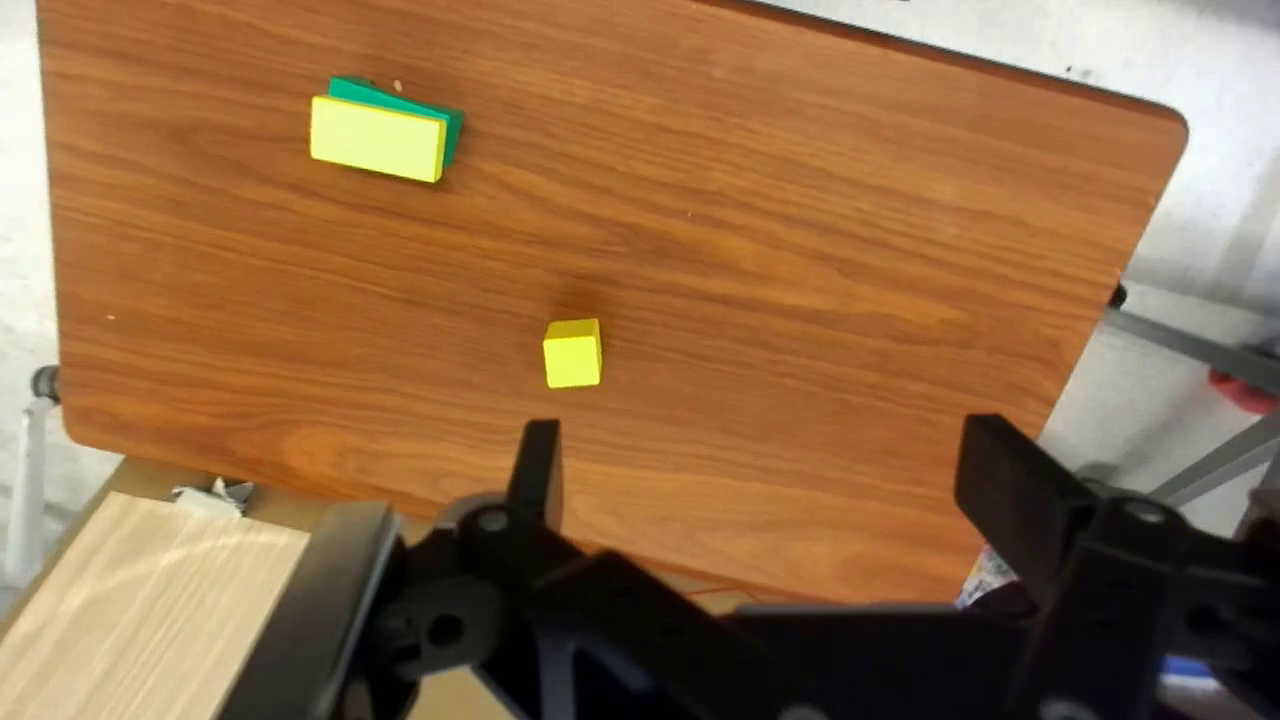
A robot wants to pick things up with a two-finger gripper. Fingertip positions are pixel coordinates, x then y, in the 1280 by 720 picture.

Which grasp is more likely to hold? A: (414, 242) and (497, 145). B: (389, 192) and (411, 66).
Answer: B

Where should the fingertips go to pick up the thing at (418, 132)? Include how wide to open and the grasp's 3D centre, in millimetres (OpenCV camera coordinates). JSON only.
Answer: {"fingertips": [[392, 183], [402, 70]], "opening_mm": 56, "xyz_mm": [-124, -118, 370]}

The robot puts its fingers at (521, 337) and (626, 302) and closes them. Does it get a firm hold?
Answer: Yes

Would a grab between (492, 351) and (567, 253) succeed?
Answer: No

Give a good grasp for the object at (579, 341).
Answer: [[533, 343], [621, 340]]

